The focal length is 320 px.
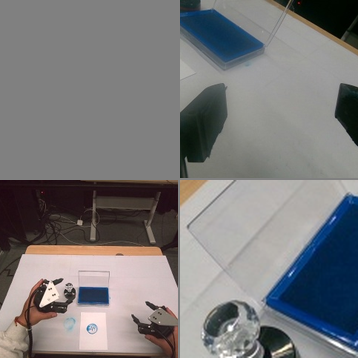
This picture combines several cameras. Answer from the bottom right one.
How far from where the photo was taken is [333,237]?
273 millimetres

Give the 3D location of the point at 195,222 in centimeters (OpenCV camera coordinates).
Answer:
(-5.2, -3.3, 22.5)

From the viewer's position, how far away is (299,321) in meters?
0.233

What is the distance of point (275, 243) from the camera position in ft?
0.881

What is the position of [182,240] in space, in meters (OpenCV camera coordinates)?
(-0.101, -0.034, 0.374)

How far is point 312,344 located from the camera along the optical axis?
23.4cm

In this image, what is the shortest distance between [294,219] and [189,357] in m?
0.144

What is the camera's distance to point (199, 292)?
0.309 meters

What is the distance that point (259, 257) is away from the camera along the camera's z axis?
0.852 ft

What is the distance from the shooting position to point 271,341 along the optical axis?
0.708ft

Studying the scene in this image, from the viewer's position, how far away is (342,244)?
0.870 feet

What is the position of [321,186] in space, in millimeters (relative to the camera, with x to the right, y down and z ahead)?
(47, -74, 286)

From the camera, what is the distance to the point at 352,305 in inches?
8.93

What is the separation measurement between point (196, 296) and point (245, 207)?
10.7cm

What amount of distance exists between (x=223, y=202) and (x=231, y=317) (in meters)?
0.093

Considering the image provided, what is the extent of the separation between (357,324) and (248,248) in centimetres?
9.9

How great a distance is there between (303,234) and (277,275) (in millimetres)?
46
